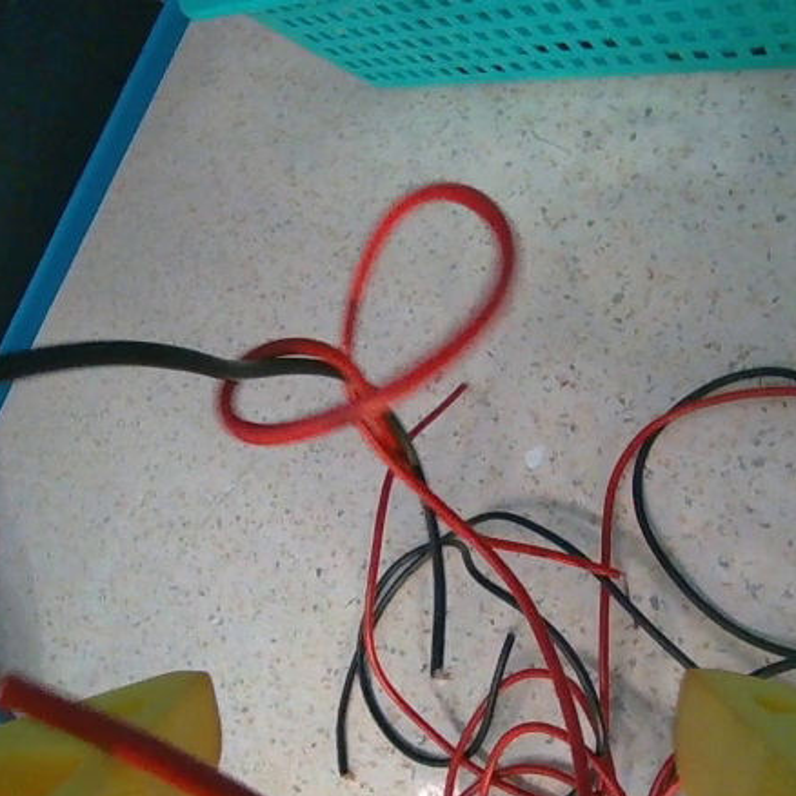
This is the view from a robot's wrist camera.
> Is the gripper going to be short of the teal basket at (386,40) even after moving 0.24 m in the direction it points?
Yep.
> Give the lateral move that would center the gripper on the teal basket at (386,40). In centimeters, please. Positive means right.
-2.5
